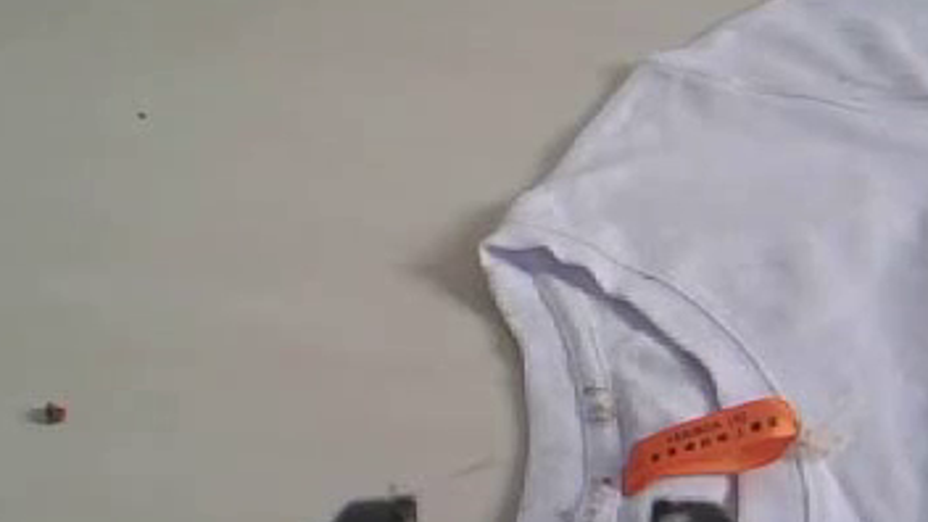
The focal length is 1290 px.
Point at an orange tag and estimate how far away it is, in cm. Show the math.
Position in the image: (747, 436)
Endpoints: (626, 474), (797, 420)
Size in pixels = sqrt((797 - 626)^2 + (474 - 420)^2) = 179 px
Real size ≈ 4.9 cm
Distance = focal length * real size / size in pixels = 1290 * 4.9 / 179 = 35.3 cm
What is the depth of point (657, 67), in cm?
56.0
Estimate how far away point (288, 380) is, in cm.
39.3
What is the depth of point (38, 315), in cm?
41.7
